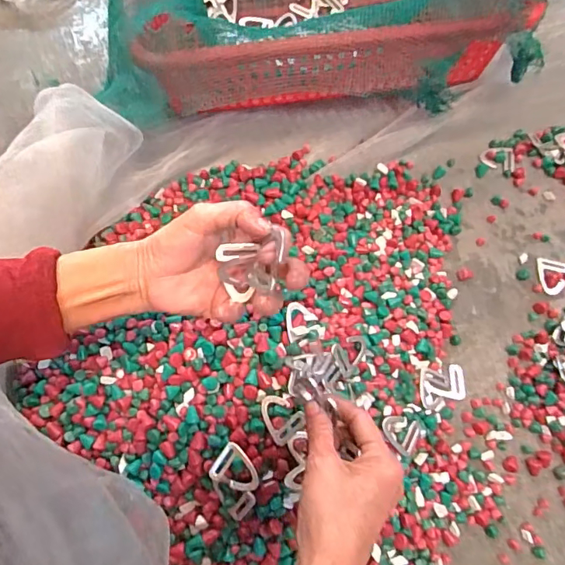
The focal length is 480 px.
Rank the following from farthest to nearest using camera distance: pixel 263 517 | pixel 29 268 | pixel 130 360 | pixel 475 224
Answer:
pixel 475 224 > pixel 130 360 > pixel 263 517 > pixel 29 268

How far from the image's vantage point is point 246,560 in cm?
44.9

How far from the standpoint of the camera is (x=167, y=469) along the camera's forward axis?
17.99 inches

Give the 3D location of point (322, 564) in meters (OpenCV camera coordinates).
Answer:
(0.023, 0.164, 0.275)

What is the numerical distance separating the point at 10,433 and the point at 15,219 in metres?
0.22

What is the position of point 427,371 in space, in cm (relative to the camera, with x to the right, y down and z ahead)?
(15.9, 9.8, 52.6)

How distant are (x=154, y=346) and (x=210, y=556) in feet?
0.68

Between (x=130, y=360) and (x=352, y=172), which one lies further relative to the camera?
(x=352, y=172)

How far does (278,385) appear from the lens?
459mm

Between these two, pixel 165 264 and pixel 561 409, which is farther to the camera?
pixel 561 409

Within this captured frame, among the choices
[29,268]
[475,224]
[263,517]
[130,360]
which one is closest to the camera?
[29,268]

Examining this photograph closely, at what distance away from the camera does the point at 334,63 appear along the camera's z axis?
1.871 ft

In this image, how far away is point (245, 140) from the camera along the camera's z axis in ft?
2.01

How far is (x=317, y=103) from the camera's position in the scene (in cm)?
64.5

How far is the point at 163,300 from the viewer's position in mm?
350

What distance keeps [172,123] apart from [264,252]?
0.39 meters

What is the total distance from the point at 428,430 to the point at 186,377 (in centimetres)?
26.1

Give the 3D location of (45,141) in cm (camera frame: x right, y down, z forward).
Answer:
(-22.4, -13.3, 44.7)

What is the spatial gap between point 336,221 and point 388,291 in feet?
0.34

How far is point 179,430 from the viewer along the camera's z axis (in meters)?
0.45

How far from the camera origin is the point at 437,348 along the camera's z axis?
53.5 cm

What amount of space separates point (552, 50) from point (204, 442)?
2.191ft

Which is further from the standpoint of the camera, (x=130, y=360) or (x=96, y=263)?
(x=130, y=360)
